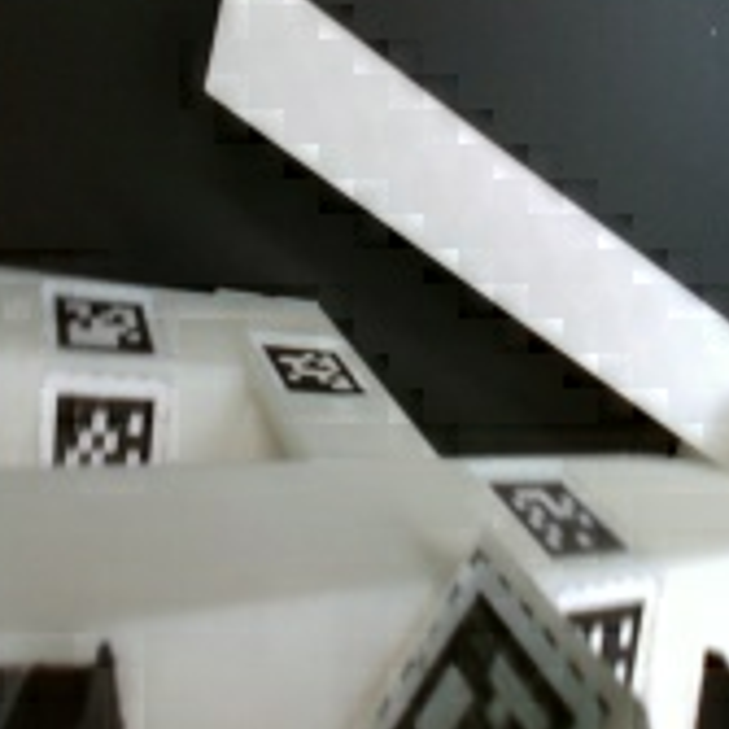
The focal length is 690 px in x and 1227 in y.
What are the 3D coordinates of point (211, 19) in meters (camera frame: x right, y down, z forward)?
(-0.042, -0.053, 0.187)

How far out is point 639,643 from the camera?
0.124 m

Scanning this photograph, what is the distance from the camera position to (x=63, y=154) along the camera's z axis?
18.9 centimetres

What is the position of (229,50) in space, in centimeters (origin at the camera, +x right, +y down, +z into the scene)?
(-3.1, -4.1, 16.0)

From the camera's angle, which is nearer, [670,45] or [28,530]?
[28,530]

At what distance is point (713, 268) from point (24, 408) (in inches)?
7.39

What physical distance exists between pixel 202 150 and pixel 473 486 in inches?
3.99

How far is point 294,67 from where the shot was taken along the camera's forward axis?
16.1cm

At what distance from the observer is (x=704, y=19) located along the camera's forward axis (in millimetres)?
196

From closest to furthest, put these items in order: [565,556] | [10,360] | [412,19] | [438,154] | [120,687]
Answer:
[120,687] → [565,556] → [10,360] → [438,154] → [412,19]

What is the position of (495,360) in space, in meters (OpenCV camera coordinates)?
(0.039, -0.001, 0.206)

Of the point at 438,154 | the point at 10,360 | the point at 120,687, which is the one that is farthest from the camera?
the point at 438,154

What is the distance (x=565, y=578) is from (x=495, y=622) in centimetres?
2.5

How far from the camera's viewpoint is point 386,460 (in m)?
0.136

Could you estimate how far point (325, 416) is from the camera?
0.150 meters

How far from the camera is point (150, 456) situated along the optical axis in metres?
0.158

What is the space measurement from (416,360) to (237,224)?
0.057 m

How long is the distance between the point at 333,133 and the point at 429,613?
0.081 metres

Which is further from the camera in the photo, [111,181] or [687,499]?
[111,181]

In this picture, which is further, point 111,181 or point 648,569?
point 111,181

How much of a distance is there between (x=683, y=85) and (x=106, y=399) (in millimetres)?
163

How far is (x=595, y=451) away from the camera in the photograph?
213 mm

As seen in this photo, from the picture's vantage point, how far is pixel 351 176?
16.6cm
